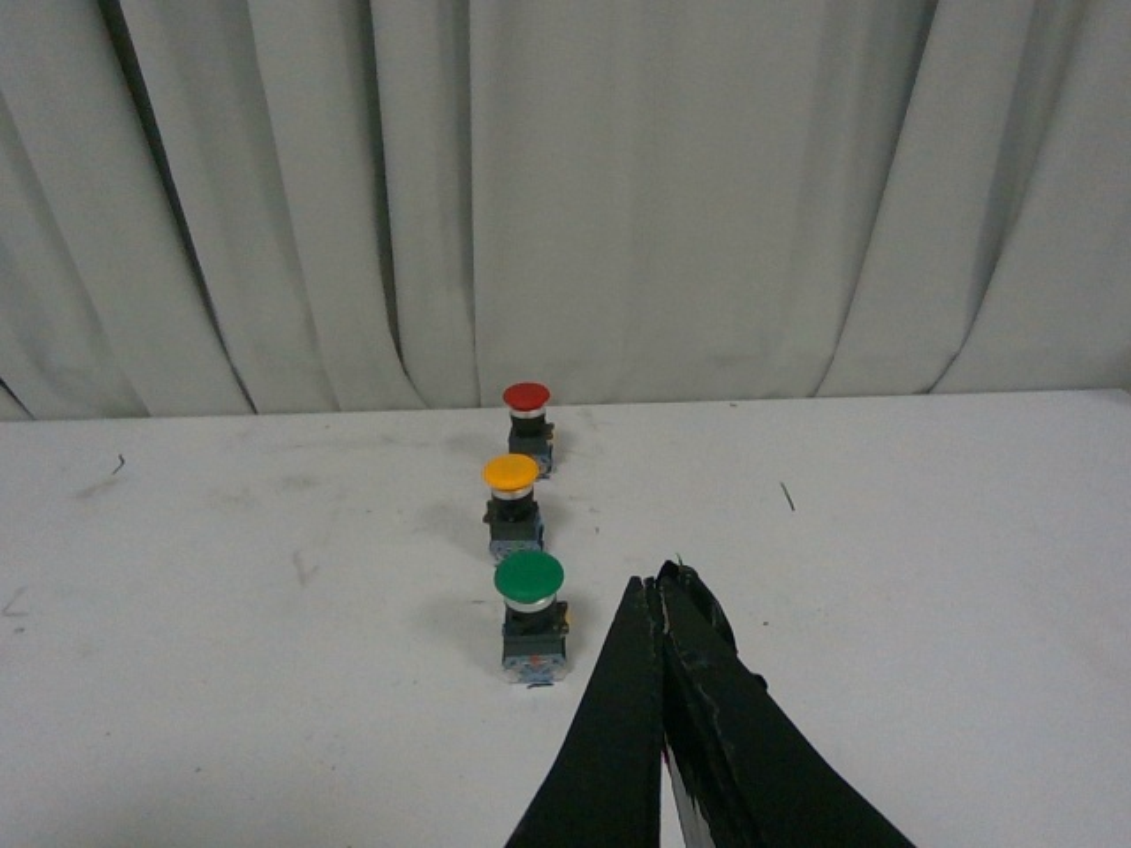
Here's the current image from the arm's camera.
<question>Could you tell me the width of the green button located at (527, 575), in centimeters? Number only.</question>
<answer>3.6</answer>
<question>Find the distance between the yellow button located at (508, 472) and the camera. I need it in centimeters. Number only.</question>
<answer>46.9</answer>
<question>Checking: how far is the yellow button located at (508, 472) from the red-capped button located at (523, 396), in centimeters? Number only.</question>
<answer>11.4</answer>
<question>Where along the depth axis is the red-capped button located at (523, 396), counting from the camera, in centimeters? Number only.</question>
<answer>56.8</answer>
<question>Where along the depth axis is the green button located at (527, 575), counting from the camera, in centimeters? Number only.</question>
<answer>38.1</answer>
